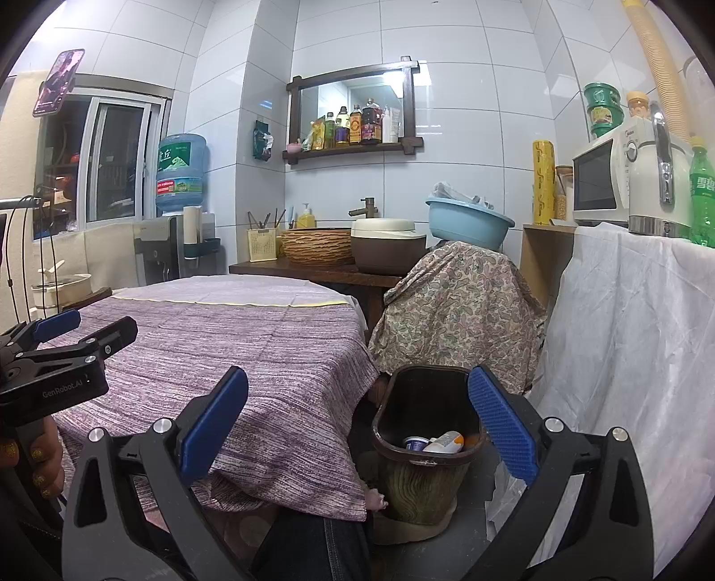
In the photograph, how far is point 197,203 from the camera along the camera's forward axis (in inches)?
45.43

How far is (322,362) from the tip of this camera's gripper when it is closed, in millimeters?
257

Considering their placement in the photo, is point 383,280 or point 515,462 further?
point 383,280

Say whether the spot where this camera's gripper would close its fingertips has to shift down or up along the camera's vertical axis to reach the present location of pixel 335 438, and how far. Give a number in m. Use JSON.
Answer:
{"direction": "down", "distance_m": 0.151}

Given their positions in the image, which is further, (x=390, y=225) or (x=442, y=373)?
(x=390, y=225)

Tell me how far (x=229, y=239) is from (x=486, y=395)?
1346 millimetres

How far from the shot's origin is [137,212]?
1.075m

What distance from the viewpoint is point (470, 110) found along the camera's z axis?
1.054 meters

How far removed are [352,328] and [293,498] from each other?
0.309 metres

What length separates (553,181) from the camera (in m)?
0.840

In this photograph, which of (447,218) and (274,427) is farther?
(447,218)

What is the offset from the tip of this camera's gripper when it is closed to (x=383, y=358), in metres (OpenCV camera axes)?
(0.089, 0.214, 0.847)

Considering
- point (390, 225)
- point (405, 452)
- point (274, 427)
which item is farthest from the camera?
point (390, 225)

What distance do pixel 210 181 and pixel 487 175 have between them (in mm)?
1370

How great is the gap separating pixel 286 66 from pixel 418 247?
4.687 ft

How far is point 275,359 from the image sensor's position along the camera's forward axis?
1.243ft

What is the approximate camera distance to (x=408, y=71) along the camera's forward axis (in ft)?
3.514

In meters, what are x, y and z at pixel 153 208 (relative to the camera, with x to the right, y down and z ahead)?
(-1.122, -0.444, 1.152)

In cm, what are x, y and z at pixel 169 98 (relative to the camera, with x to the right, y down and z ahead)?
(-110.2, -110.7, 101.9)

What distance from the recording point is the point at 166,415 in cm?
22.2

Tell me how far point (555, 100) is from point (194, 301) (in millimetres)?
1671

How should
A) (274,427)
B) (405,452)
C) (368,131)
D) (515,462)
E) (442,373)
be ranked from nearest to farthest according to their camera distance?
(515,462), (274,427), (405,452), (442,373), (368,131)

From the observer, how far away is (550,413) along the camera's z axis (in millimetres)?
446

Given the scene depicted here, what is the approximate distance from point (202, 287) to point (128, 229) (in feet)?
2.710

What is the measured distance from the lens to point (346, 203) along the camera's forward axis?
54.93 inches

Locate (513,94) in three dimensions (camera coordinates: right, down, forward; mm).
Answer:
(770, -963, 946)

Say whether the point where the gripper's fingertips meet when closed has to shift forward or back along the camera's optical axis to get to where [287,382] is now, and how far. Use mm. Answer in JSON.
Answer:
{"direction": "forward", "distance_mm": 191}
